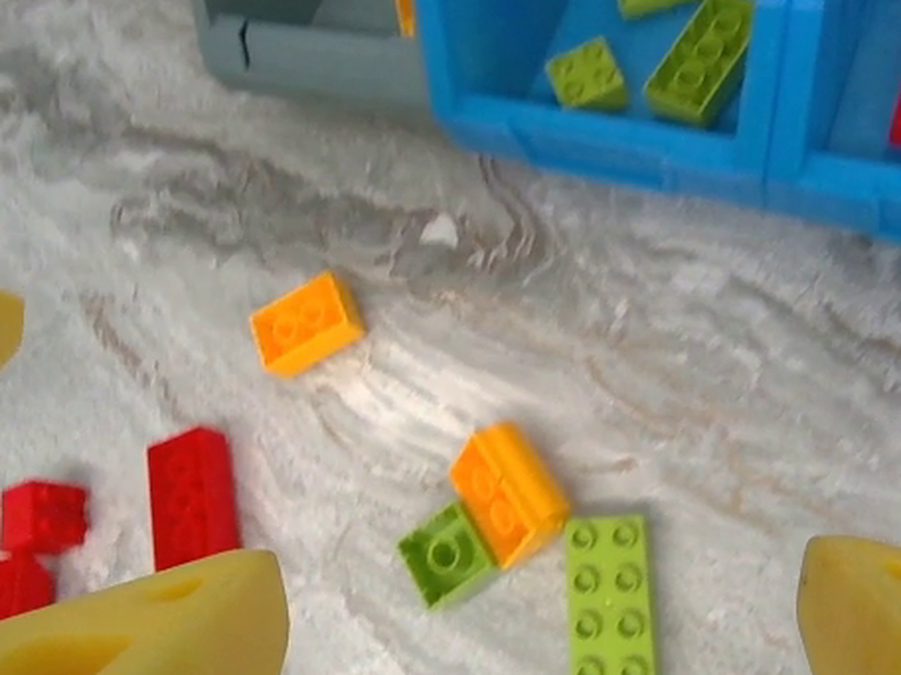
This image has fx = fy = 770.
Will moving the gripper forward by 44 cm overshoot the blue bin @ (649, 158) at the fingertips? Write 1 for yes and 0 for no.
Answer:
1
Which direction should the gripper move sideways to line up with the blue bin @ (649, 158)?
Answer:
right
